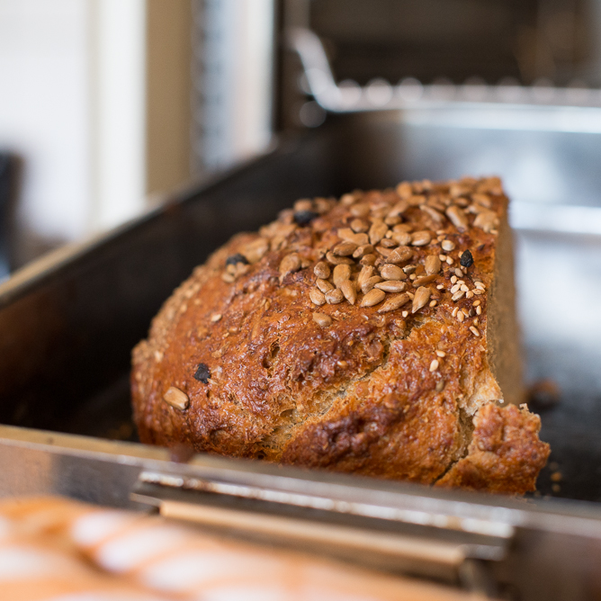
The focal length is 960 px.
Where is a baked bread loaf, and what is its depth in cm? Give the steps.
Position in the image: (354, 344)
Edges: (135, 358), (516, 329)
Span in the image = sqrt((516 - 135)**2 + (358 - 329)**2) = 382 px
Real span ~ 13.5 cm
Distance = focal length * real span / span in the image = 960 * 13.5 / 382 = 33.9 cm
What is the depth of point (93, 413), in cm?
41.3
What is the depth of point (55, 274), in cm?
39.5
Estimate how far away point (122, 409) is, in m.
0.419
